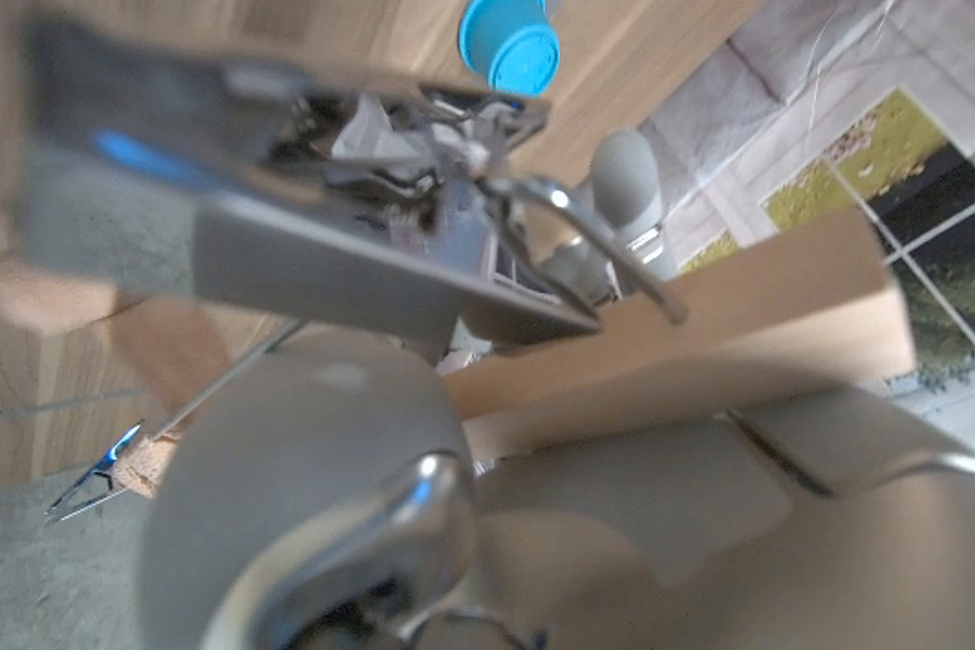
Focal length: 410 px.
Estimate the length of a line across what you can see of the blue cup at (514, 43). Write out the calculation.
True size ≈ 7.7 cm
Opposite edges: (458, 43), (558, 43)
Size in pixels = 558 - 458 = 100 px
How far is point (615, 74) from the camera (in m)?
0.440
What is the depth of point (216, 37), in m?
0.232
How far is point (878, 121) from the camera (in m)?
0.404
